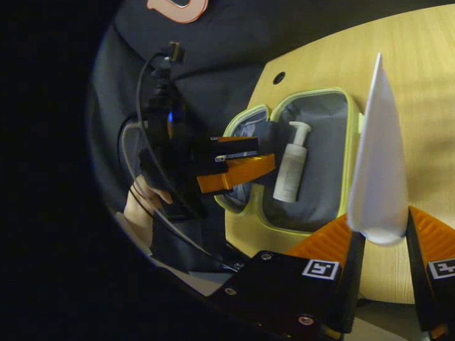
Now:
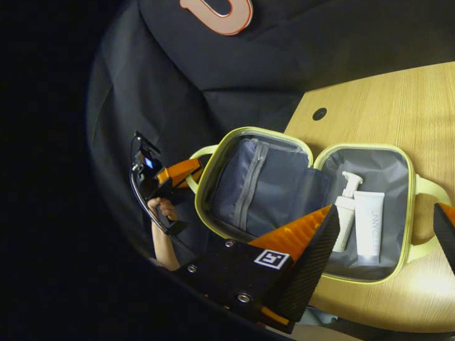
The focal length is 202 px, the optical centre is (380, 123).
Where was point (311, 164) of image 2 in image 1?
[268, 118]
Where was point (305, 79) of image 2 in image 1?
[263, 49]
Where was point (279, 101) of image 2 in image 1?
[244, 75]
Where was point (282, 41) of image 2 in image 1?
[237, 17]
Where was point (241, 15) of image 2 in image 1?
[198, 2]
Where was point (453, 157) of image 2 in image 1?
[398, 98]
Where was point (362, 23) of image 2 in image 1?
out of view
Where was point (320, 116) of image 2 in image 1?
[279, 80]
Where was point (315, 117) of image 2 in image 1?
[275, 81]
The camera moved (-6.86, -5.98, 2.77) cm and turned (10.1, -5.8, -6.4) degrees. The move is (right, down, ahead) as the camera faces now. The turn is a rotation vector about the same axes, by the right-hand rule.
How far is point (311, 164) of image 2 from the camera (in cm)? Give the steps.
Same point in image 1: (268, 118)
Lens distortion: too large to triangulate
Estimated depth ≈ 42.0 cm
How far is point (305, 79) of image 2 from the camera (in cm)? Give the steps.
Same point in image 1: (263, 49)
Lens distortion: too large to triangulate
Estimated depth ≈ 67.2 cm
